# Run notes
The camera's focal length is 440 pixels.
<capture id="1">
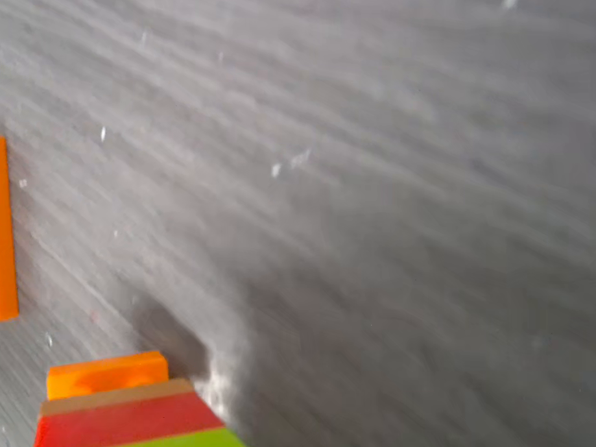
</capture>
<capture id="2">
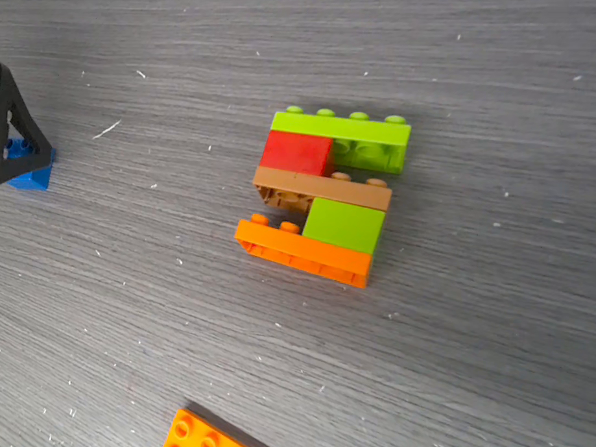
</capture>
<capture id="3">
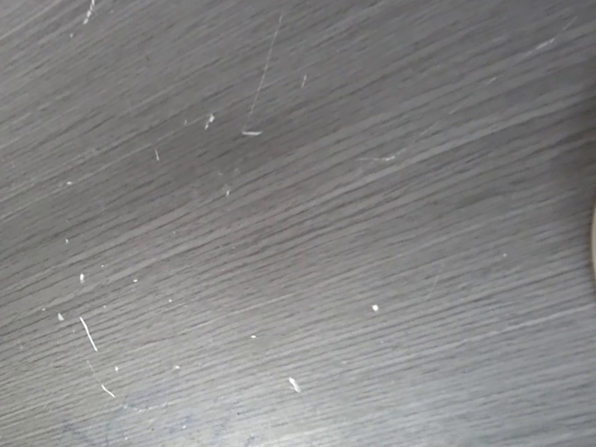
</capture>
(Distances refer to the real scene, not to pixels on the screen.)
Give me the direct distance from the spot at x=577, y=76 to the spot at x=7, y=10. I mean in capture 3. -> About 224 mm
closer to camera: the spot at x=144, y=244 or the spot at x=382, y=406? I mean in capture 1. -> The spot at x=382, y=406
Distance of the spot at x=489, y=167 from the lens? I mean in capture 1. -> About 88 mm
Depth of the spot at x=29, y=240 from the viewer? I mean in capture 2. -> About 286 mm
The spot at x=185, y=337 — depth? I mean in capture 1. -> About 112 mm
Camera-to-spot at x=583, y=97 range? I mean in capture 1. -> About 84 mm
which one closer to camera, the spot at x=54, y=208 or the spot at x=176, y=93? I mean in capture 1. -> The spot at x=176, y=93
